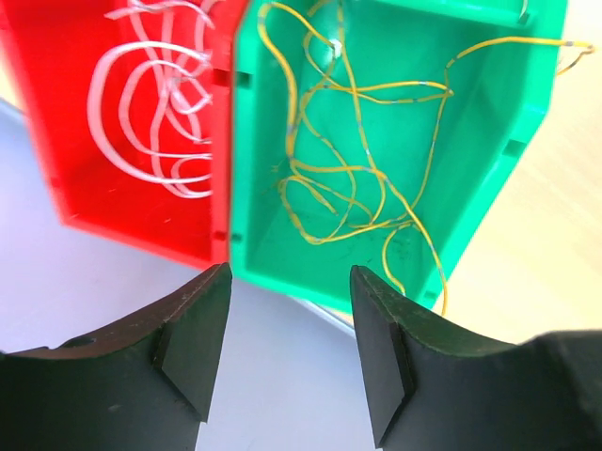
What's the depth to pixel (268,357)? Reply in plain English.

Pixel (268,357) is at a depth of 340 millimeters.

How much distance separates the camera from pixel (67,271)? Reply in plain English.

From the viewpoint of this photo, pixel (67,271) is 294 millimeters away.

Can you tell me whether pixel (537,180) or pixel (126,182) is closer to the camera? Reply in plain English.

Between pixel (537,180) and pixel (126,182), the one that comes first in depth is pixel (537,180).

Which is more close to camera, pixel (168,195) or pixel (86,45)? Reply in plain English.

Looking at pixel (168,195) and pixel (86,45), what sits nearer the lens is pixel (86,45).

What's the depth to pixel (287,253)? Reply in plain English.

In this image, the depth of pixel (287,253) is roughly 245 millimeters.

